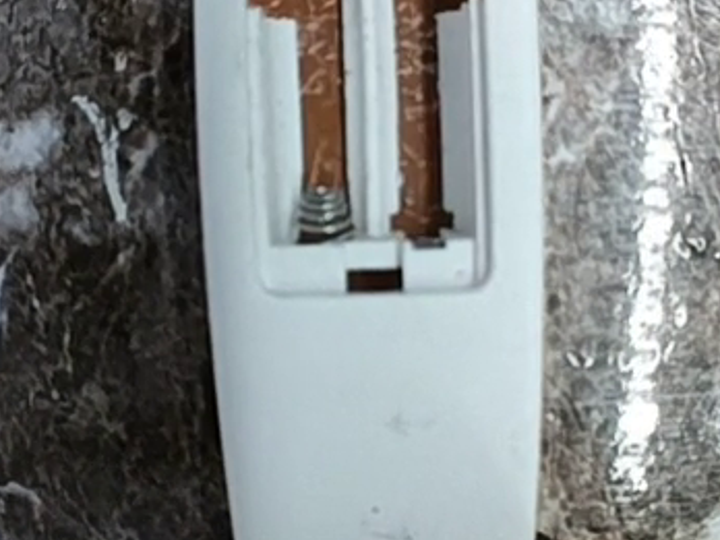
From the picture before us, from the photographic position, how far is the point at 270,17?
0.239 feet

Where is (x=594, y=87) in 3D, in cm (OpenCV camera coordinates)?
(3.1, -2.3, 8.7)

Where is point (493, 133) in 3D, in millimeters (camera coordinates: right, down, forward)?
(13, -13, 69)

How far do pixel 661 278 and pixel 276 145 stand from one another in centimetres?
5.5

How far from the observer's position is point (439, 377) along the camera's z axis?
0.073 m

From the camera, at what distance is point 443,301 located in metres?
0.071

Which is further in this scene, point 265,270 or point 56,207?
point 56,207

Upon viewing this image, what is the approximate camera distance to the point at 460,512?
2.97 inches

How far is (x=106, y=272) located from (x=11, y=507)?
4.5 centimetres

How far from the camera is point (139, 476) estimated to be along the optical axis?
0.327 ft

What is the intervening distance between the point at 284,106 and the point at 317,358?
0.089 ft

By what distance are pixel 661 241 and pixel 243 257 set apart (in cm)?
5.6

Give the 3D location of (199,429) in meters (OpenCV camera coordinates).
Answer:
(-0.023, 0.023, 0.098)

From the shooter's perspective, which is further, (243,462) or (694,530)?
(694,530)

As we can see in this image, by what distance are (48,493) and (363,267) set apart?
2.66 inches

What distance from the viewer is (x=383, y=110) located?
76mm

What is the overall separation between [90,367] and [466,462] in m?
0.055

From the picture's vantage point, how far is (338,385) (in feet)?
0.240

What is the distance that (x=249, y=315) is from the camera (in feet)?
0.236

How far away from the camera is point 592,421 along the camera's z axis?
95 mm

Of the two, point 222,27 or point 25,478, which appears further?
point 25,478
